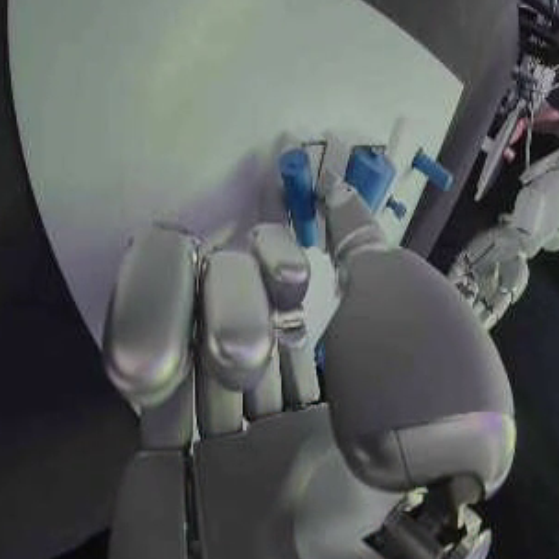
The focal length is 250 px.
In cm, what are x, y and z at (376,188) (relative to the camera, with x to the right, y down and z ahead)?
(5.9, -4.5, 13.9)

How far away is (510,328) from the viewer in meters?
1.00

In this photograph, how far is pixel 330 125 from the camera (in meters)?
0.14

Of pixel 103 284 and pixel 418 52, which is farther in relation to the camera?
pixel 418 52

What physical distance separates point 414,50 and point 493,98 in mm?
458

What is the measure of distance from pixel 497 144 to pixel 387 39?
5.072 ft

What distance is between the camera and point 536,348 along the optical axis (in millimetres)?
920

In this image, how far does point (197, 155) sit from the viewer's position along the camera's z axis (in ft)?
0.33

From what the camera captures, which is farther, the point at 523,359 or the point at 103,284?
the point at 523,359

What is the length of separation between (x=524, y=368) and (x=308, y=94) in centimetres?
153.6

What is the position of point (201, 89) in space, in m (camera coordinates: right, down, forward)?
(-0.033, -0.060, 0.085)

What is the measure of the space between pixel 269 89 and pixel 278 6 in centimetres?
3.1

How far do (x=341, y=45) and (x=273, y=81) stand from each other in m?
0.05

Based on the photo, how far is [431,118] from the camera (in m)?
0.21

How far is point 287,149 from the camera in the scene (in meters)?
0.13

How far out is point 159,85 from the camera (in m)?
0.07

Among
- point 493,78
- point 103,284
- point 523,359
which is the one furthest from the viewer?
point 523,359

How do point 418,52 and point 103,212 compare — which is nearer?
point 103,212

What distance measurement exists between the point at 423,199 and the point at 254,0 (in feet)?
1.17

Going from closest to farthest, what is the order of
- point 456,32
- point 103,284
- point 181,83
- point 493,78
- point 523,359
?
point 181,83 → point 103,284 → point 456,32 → point 493,78 → point 523,359

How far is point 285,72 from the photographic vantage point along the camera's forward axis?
10.2cm

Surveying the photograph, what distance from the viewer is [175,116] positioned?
0.280 feet

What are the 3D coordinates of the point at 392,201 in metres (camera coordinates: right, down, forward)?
(0.112, -0.063, 0.223)
